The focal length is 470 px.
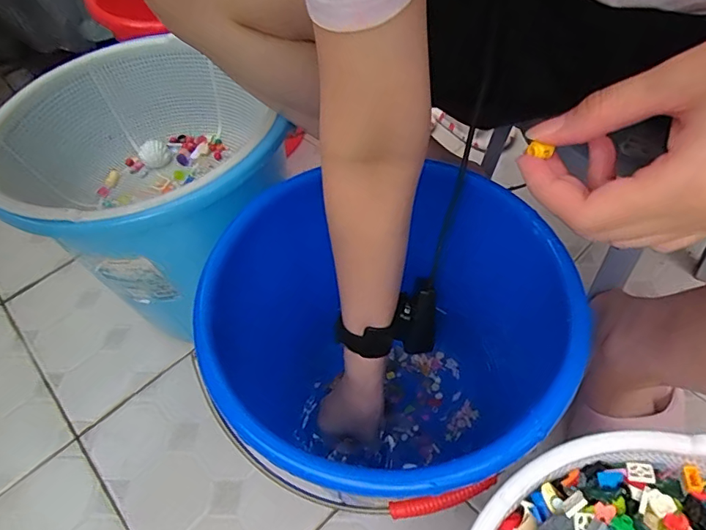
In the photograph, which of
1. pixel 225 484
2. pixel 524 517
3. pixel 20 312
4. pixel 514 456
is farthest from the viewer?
pixel 20 312

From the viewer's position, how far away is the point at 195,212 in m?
0.445

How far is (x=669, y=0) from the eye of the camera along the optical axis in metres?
0.326

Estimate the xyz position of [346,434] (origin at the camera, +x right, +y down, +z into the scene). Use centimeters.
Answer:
(-0.7, 18.0, 50.2)

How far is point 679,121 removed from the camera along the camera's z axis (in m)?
0.188

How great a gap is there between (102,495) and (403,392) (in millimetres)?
388

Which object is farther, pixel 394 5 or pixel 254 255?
pixel 254 255

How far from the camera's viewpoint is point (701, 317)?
0.337 metres

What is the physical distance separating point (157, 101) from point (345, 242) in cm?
42.4

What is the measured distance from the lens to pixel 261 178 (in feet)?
1.542

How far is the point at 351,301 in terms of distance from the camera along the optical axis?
0.395 m

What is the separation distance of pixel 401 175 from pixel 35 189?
45.7 centimetres

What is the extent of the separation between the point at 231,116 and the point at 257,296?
33.9 centimetres

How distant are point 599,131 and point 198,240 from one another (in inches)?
15.05

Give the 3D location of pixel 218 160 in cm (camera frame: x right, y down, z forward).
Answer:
(-18.3, -14.2, 64.4)

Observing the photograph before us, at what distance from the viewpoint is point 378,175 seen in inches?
13.06

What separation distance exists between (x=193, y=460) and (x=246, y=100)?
18.76 inches

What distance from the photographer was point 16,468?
0.603m

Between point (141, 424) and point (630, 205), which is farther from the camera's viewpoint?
point (141, 424)

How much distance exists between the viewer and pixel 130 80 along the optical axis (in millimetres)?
621

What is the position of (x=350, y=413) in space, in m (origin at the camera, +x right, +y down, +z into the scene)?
(-0.003, 0.152, 0.481)

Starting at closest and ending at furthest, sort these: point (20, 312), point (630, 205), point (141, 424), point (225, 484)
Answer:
point (630, 205) < point (225, 484) < point (141, 424) < point (20, 312)

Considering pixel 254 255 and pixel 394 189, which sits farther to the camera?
pixel 254 255
